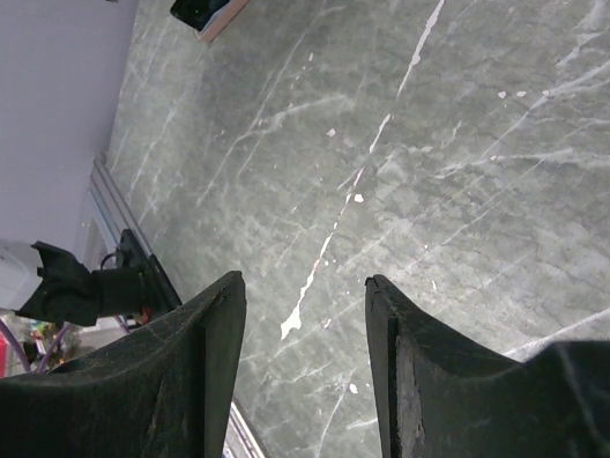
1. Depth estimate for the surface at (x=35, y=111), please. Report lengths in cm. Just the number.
69.6
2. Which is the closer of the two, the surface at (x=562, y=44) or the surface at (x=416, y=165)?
surface at (x=562, y=44)
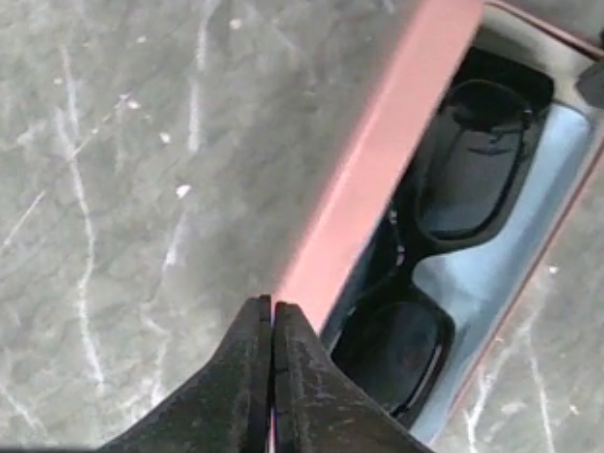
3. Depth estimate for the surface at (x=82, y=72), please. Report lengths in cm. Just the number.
26.3
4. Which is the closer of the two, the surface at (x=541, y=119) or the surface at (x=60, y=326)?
surface at (x=541, y=119)
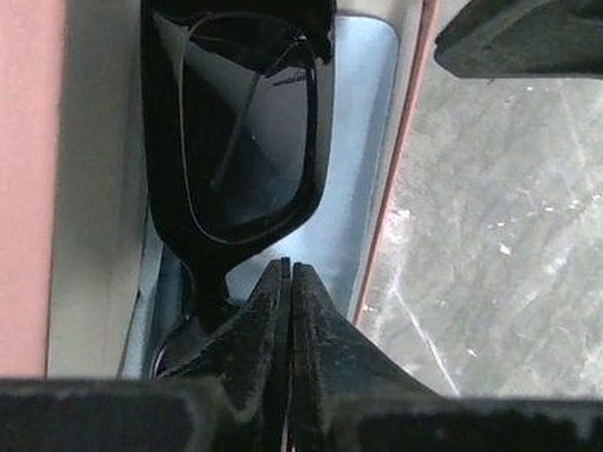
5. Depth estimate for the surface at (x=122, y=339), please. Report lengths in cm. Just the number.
15.3
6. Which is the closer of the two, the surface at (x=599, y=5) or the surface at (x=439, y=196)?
surface at (x=599, y=5)
